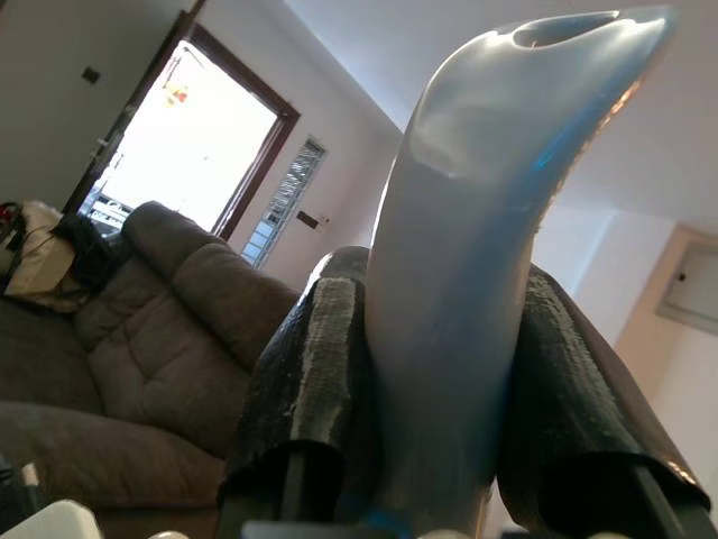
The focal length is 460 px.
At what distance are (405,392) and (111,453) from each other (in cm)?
97.9

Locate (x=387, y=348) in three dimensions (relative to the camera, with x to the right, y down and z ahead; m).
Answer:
(0.004, 0.012, 0.062)

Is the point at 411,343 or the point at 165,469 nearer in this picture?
the point at 411,343

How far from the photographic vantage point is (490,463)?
63 millimetres

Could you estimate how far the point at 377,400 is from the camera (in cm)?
6.3

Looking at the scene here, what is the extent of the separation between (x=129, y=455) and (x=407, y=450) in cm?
98.1

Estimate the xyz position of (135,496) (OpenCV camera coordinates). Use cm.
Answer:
(-40.3, 42.2, 80.1)

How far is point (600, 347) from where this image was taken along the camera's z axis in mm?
59

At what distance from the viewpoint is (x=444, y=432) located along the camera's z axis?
6.2 cm

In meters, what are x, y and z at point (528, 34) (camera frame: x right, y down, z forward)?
(0.025, -0.034, 0.067)

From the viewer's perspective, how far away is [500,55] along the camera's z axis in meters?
0.06

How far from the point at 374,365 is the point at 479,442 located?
0.059 ft

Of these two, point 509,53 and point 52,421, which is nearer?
point 509,53

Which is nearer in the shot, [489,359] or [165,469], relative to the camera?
[489,359]

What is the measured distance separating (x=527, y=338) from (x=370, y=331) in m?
0.02

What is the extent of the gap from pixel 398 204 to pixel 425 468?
37 mm

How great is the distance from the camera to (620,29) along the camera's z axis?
60 mm

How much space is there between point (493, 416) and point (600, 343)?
0.058 feet

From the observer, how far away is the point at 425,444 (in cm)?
6.3

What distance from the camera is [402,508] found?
65 mm

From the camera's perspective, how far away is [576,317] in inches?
2.50
